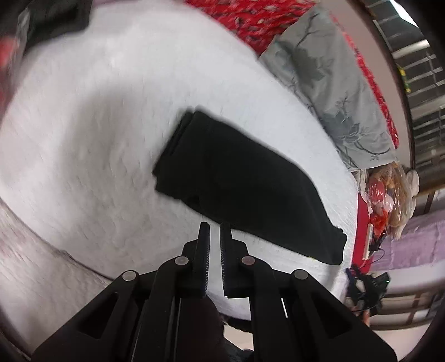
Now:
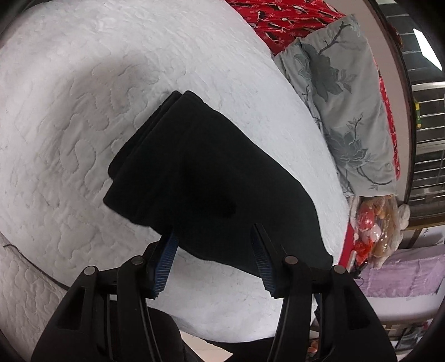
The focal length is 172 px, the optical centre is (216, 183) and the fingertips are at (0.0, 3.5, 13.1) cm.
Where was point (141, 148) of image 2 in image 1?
[174, 158]
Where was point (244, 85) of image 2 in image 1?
[238, 91]
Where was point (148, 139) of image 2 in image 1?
[178, 151]
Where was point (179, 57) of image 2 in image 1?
[182, 79]
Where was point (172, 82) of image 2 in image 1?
[183, 102]
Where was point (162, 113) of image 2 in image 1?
[183, 129]
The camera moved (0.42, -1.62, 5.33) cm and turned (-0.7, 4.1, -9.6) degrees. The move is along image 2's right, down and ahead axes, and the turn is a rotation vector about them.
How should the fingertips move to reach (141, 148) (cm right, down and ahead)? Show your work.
Same point in image 1: (174, 158)
Lens distortion: too large to triangulate
Estimated depth ≈ 11.1 cm
Right of the camera ≈ -5.3 cm
Down from the camera ≈ -2.5 cm
Offset = (right, down, depth) − fingertips = (-5.3, -2.5, 11.1) − (0.0, 3.5, 13.1) = (-5.3, -6.0, -2.0) cm
Is that point where the fingertips would close? no
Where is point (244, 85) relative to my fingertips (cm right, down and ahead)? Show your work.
Same point in image 1: (238, 91)
Lens distortion: too large to triangulate
Estimated depth ≈ 21.1 cm
Right of the camera ≈ 4.0 cm
Down from the camera ≈ -13.7 cm
Offset = (right, down, depth) − fingertips = (4.0, -13.7, 21.1) − (0.0, 3.5, 13.1) = (4.0, -17.2, 8.0) cm
Is that point where the fingertips would close? no
